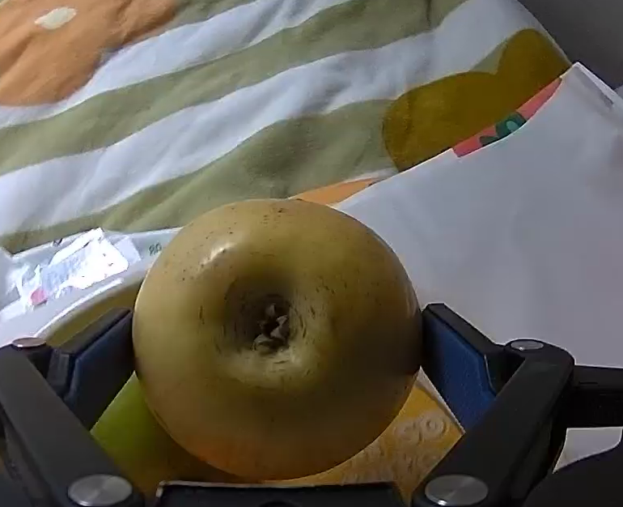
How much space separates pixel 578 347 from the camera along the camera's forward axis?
22.7 cm

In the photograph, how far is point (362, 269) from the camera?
124 mm

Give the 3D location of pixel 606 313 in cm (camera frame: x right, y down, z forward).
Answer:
(12.4, 2.8, 23.3)

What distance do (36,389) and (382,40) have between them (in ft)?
1.83

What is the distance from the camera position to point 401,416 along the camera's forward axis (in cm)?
20.8

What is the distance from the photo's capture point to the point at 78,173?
507 mm

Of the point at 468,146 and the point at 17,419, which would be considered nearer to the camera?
the point at 17,419

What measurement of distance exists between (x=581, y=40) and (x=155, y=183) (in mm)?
629

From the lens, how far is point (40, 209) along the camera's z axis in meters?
0.48

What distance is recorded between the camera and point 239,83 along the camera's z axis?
557 mm

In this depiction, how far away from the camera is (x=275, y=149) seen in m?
0.50

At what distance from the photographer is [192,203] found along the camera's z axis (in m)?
0.48

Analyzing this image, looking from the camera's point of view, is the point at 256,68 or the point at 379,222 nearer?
the point at 379,222

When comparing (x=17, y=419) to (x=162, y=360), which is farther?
(x=162, y=360)

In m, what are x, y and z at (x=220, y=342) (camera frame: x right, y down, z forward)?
(-0.018, 0.018, 0.120)

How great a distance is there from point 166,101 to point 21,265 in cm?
22.0

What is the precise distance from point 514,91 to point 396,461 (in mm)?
421
